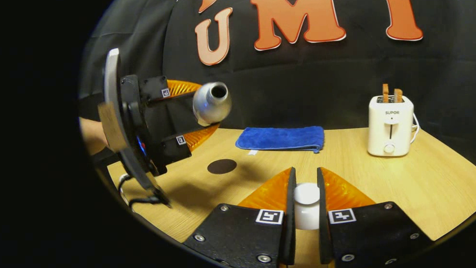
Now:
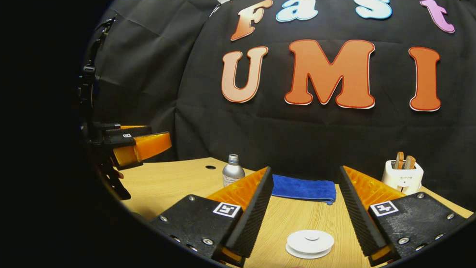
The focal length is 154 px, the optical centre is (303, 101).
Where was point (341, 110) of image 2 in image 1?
[312, 46]
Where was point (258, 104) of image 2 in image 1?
[233, 59]
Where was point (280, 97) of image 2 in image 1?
[251, 47]
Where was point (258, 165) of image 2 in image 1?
[246, 122]
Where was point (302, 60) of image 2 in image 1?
[264, 8]
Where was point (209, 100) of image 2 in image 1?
[190, 71]
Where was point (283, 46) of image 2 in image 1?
[246, 2]
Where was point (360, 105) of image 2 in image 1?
[331, 37]
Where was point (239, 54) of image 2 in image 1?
[208, 21]
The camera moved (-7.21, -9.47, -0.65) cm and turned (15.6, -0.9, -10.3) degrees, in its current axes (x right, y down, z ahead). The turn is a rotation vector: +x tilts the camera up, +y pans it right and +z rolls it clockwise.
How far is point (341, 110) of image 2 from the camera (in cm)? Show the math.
Match in image 1: (312, 46)
Lens distortion: too large to triangulate
Depth by eye: about 52.9 cm
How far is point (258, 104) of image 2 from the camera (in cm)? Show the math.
Match in image 1: (233, 59)
Lens distortion: too large to triangulate
Depth by eye: about 61.8 cm
